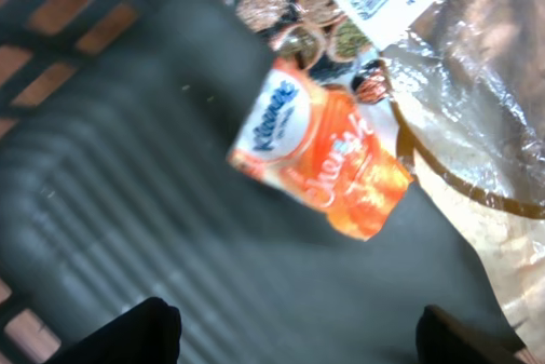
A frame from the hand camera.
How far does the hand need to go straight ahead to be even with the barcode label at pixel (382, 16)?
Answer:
Looks like 65 mm.
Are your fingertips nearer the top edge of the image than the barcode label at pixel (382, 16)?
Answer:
No.
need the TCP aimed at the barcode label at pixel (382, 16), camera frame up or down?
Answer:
Move the hand up.
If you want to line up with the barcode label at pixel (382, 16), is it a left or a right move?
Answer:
The barcode label at pixel (382, 16)? right.
